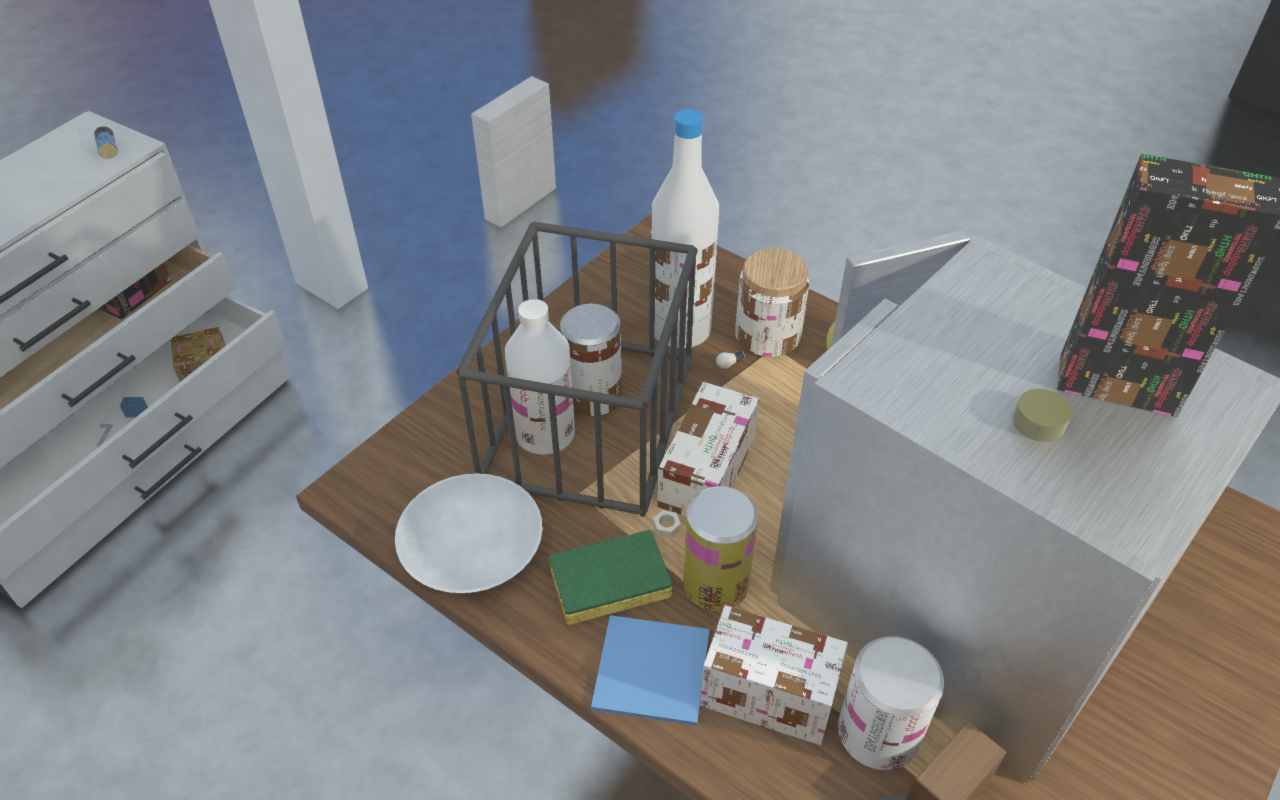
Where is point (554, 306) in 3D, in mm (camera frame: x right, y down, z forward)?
(-109, -120, 1374)

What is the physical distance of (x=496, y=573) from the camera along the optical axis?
108.8cm

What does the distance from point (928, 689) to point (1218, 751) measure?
12.00 inches

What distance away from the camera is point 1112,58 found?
3290mm

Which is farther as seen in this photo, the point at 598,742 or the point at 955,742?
the point at 598,742

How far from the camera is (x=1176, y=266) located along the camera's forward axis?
2.376ft

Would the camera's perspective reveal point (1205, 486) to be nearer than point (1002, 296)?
Yes

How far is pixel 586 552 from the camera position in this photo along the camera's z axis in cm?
108.1

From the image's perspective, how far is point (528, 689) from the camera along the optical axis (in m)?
1.85

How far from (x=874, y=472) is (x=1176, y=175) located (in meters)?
0.30

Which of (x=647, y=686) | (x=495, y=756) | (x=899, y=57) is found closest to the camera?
(x=647, y=686)

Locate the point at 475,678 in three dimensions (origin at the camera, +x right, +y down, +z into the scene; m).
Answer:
(-0.285, 0.483, 1.861)

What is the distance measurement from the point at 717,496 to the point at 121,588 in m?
1.45

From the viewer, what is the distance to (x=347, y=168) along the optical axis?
2895mm

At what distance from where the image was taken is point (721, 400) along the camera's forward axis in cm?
116.4

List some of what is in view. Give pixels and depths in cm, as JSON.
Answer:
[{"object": "can", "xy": [719, 547], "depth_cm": 98.0}]

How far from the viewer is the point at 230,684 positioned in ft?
6.08

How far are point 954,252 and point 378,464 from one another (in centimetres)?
65.1
